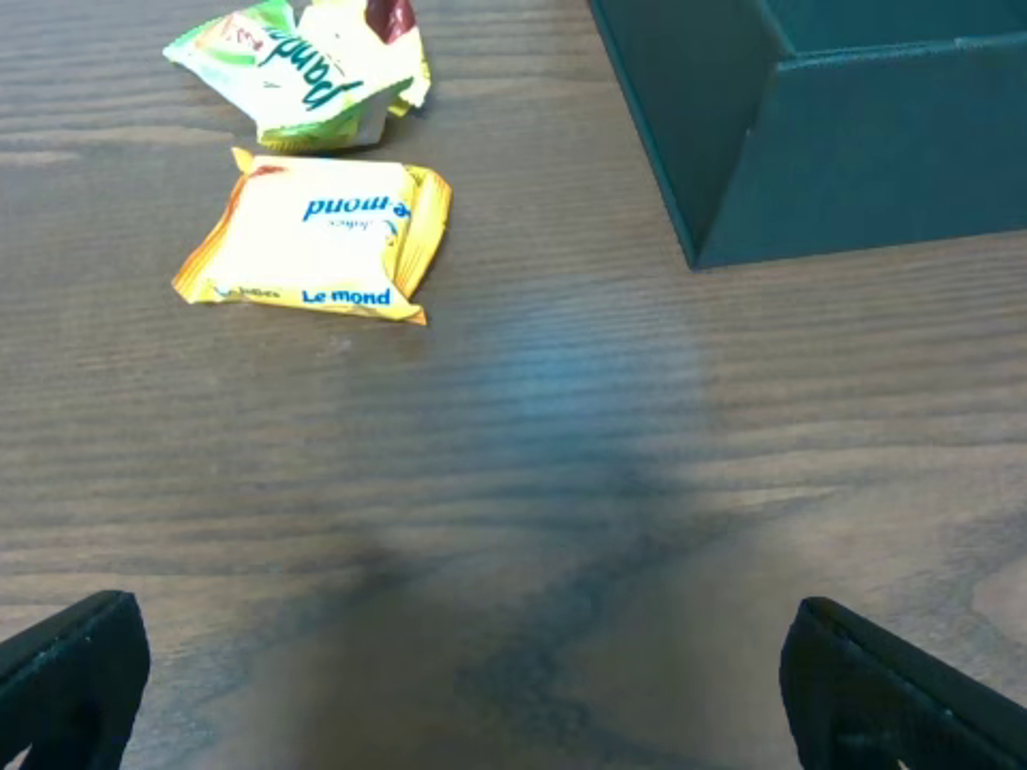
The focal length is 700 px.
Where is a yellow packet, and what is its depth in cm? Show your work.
Position in the image: (322, 242)
Edge pixels: (216, 225), (437, 246)
Apparent span = √((437 − 216)² + (246 − 225)²) = 222 px
Actual span ≈ 7.2 cm
Depth = focal length × actual span / apparent span = 700 × 7.2 / 222 = 22.7 cm
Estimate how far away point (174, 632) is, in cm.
18.1
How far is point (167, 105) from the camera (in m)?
0.290
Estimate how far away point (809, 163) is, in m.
0.193
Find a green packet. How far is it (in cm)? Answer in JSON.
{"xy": [313, 93], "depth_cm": 23.7}
